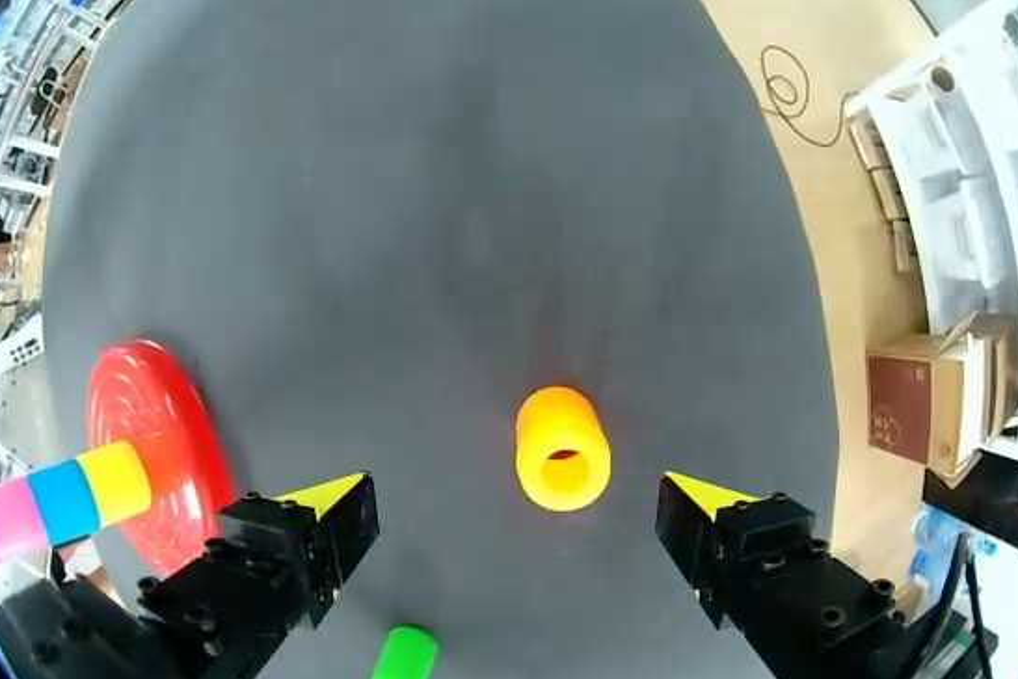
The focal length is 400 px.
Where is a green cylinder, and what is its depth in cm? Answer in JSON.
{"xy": [410, 670], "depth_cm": 13.9}
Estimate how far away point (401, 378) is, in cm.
16.1
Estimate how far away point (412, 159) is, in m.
0.156
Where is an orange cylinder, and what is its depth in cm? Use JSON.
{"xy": [562, 452], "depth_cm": 12.0}
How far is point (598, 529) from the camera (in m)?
0.162
